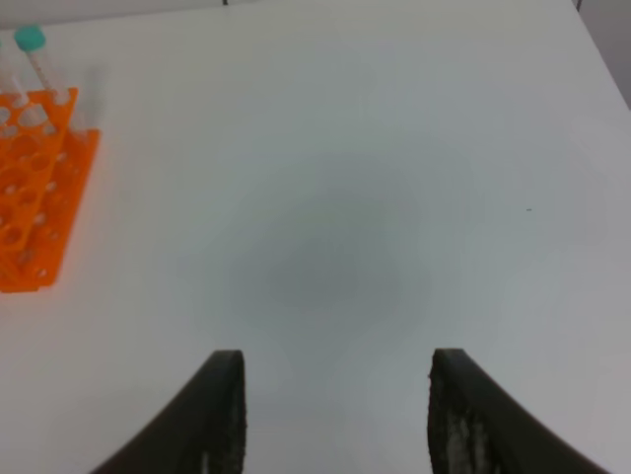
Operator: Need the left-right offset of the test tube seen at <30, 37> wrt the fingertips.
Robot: 20.5 centimeters left.
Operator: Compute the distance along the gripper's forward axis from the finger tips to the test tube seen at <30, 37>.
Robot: Approximately 37.9 centimeters.
